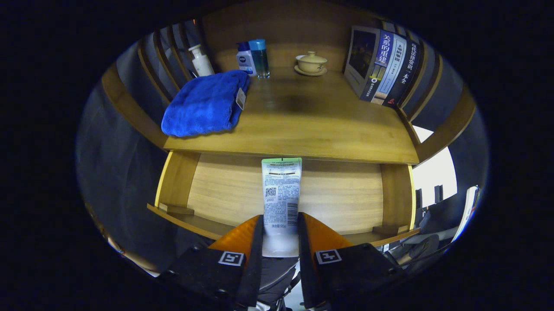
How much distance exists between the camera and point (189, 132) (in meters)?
0.228

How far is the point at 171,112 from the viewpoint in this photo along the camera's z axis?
0.215 meters

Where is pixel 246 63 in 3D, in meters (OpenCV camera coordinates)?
(-0.094, -0.312, 0.293)

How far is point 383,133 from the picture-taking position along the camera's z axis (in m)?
0.222

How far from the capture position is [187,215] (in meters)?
0.267

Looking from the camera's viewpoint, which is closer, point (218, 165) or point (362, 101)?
point (362, 101)

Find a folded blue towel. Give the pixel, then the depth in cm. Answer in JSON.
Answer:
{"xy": [205, 103], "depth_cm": 21.9}

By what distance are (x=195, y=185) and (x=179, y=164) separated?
0.086 metres

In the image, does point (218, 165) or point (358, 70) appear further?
point (218, 165)

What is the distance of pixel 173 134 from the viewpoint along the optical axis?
0.231 m

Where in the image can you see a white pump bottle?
(201, 60)

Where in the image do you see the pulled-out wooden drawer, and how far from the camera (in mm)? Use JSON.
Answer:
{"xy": [224, 190], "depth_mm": 331}

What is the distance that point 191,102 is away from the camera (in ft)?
0.755

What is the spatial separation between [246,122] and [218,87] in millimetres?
112

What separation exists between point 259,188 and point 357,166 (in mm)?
258

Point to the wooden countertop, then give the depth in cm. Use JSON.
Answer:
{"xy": [303, 125], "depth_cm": 24.3}

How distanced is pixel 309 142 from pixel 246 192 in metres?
0.202

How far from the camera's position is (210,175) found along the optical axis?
0.353m

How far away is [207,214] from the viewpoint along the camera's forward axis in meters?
0.304

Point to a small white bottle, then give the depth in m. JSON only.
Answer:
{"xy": [244, 58], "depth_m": 0.278}

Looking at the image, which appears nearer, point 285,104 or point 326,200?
point 285,104

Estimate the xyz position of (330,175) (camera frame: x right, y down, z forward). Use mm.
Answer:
(121, 39, 328)

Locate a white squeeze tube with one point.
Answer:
[281, 194]
